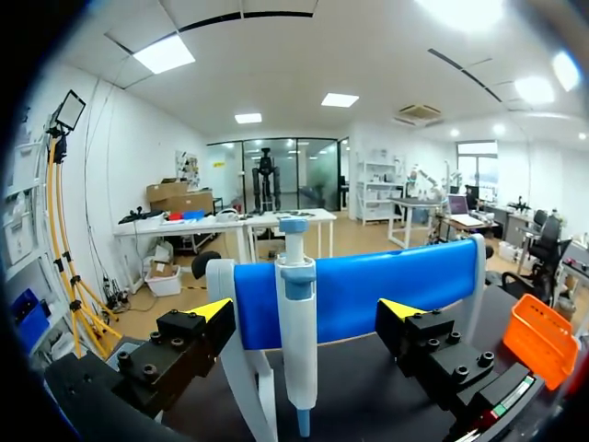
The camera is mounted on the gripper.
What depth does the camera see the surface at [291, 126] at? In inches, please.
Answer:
193.3 inches
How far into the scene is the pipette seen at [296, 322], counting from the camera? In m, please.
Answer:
0.105 meters
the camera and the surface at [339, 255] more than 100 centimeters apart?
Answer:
Yep
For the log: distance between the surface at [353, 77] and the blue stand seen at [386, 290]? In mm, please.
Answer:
3061 millimeters
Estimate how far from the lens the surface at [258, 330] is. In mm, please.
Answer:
132 millimeters
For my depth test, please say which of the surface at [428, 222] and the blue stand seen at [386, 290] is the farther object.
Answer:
The surface at [428, 222]
